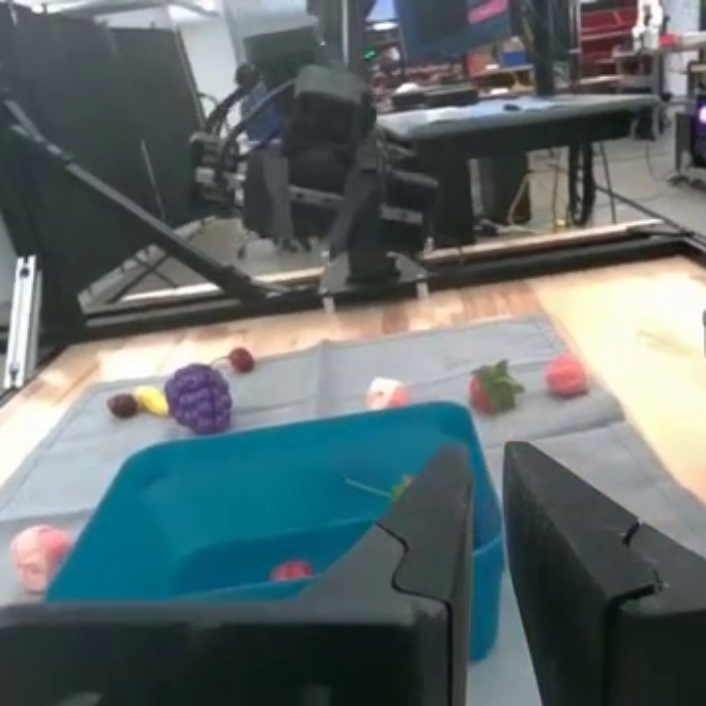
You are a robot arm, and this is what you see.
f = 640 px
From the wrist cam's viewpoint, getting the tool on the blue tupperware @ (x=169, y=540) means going down.
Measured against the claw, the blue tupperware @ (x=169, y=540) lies left.
